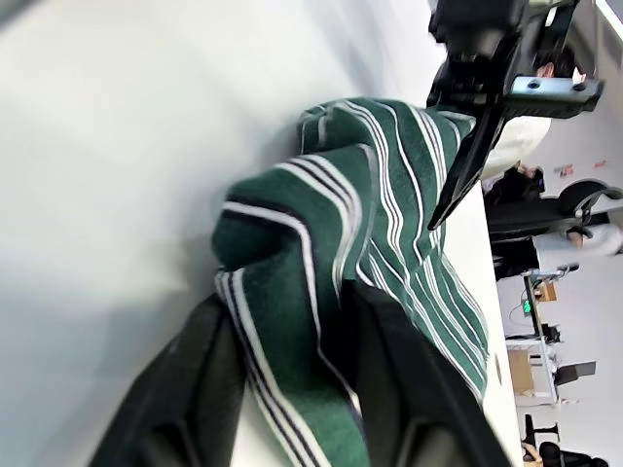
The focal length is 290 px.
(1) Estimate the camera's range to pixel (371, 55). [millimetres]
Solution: 243
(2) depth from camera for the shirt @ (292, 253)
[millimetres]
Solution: 77
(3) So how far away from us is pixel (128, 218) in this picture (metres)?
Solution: 0.082
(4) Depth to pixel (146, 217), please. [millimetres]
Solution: 85
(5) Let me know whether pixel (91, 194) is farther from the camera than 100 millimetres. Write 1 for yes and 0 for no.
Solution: 0
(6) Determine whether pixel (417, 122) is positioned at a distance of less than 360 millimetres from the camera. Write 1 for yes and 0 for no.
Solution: 1
